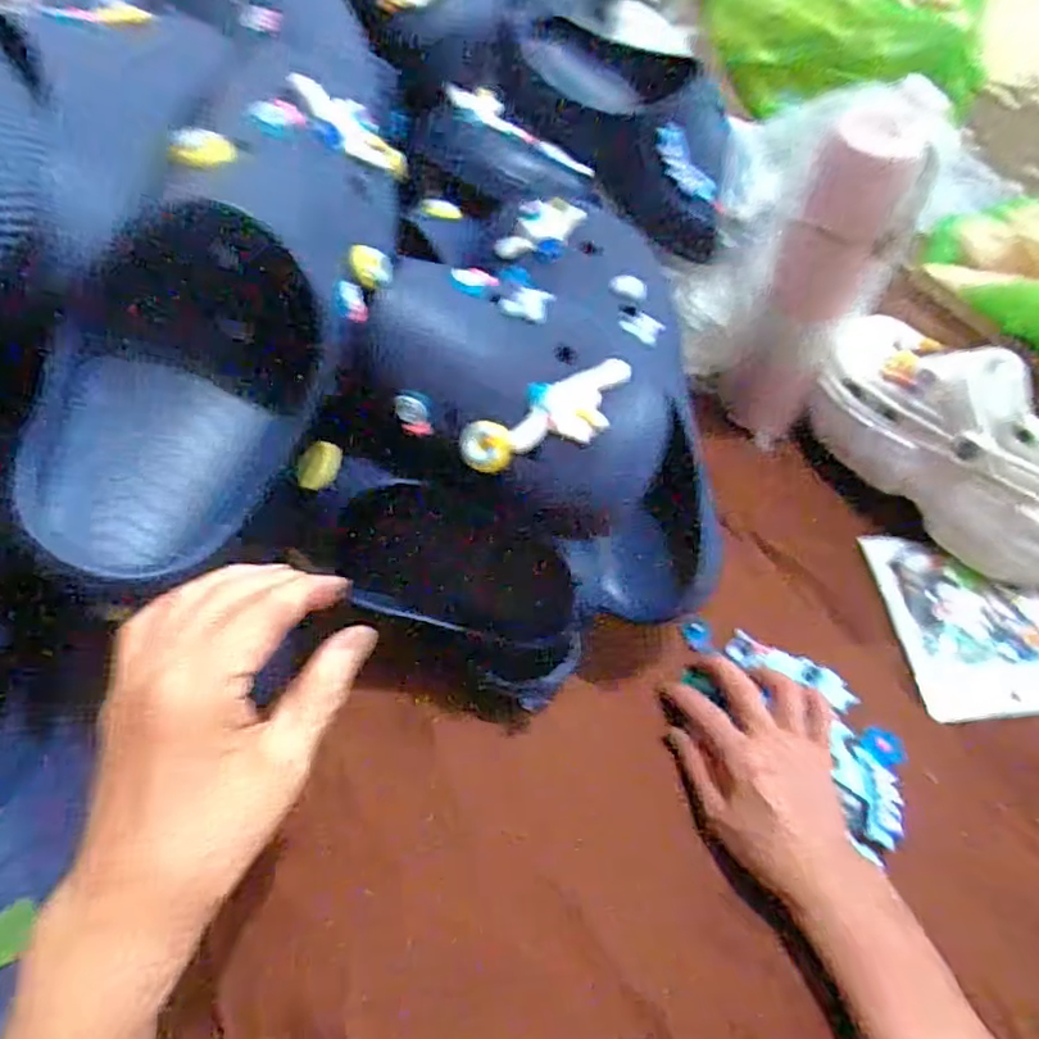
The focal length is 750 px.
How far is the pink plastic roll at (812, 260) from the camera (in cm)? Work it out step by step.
Edges: (904, 116), (754, 441)
Physical size ≈ 26.8 cm
Size in the image = √((904 − 754)² + (441 − 116)²) = 358 px
Depth = focal length × physical size / size in the image = 750 × 26.8 / 358 = 56.1 cm
